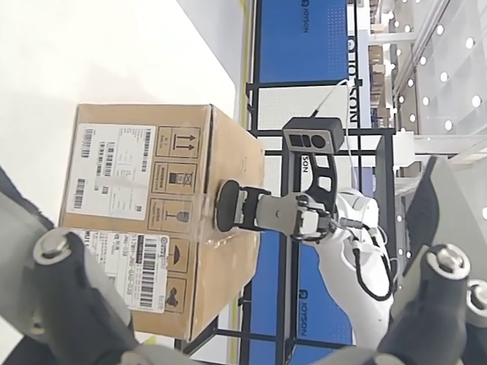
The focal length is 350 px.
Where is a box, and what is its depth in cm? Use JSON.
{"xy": [146, 175], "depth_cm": 36.2}
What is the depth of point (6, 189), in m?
0.081
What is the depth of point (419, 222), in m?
0.103
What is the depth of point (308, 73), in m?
3.542
